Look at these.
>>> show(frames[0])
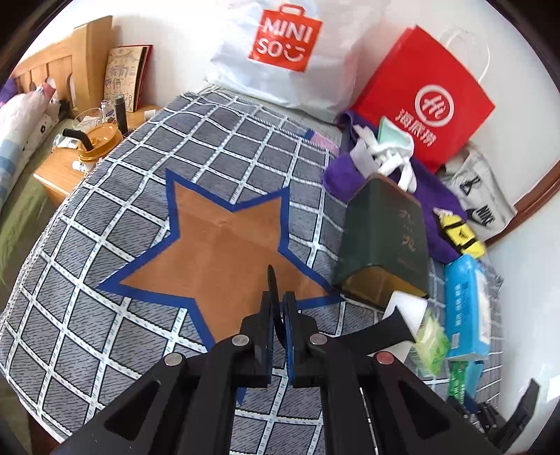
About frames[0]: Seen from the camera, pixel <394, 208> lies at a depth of 180 millimetres.
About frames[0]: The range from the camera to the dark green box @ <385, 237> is 157 millimetres.
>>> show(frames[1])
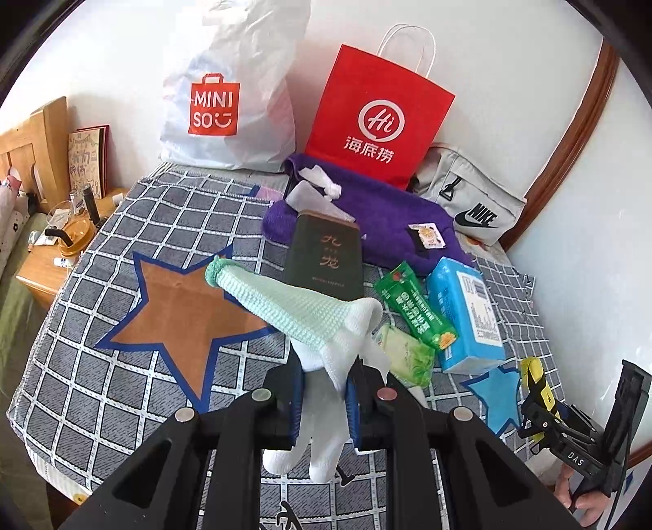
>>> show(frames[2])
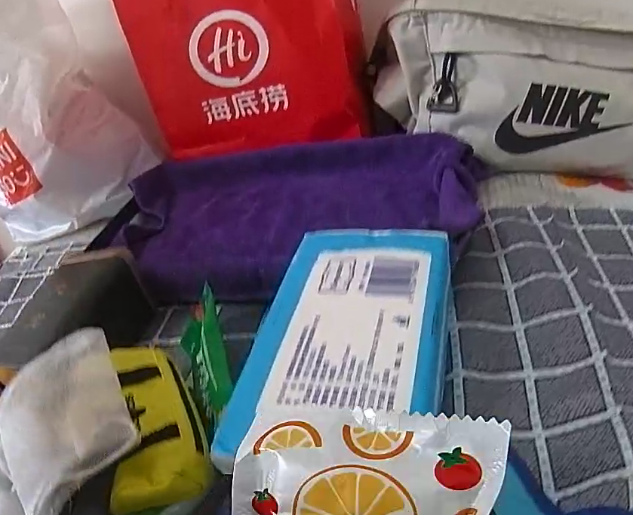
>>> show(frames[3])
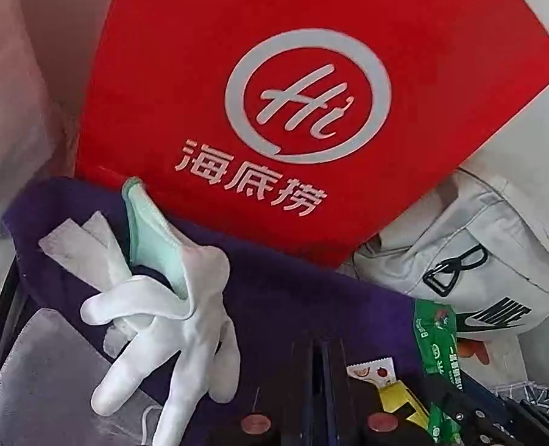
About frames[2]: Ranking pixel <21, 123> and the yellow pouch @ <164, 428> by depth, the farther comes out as pixel <21, 123>.
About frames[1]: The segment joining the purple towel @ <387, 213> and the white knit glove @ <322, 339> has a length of 416 millimetres.
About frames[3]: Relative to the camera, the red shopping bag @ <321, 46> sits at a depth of 160 millimetres.
